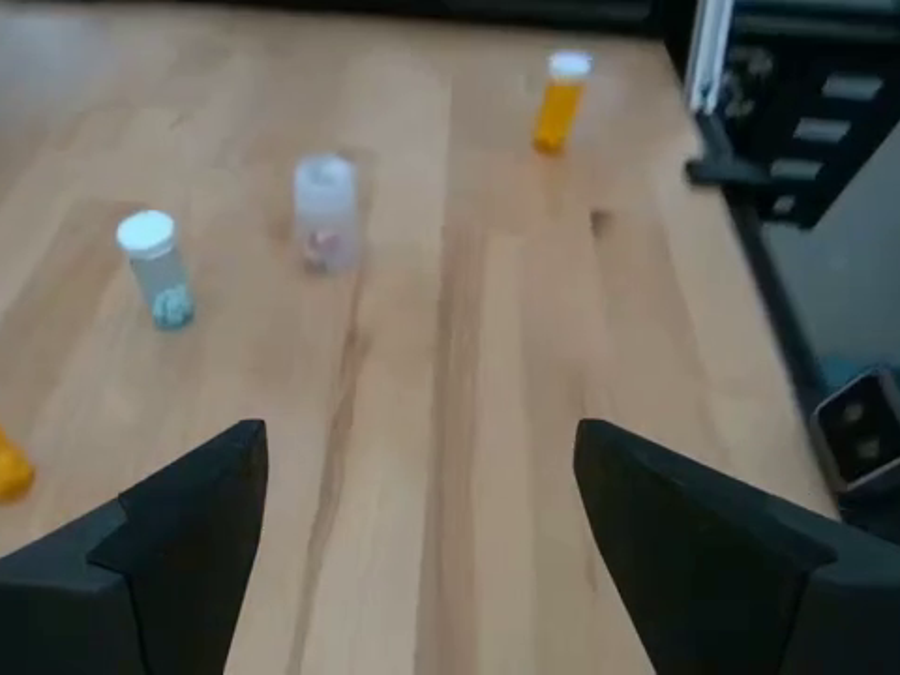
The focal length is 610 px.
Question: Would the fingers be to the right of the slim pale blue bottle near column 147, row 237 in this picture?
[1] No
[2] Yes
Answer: 2

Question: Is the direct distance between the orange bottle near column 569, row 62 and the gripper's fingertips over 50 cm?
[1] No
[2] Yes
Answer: 1

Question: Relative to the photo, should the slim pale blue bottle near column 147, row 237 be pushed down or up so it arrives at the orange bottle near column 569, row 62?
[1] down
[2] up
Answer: 2

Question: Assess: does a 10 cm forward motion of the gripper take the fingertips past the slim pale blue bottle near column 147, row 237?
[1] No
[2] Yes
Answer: 1

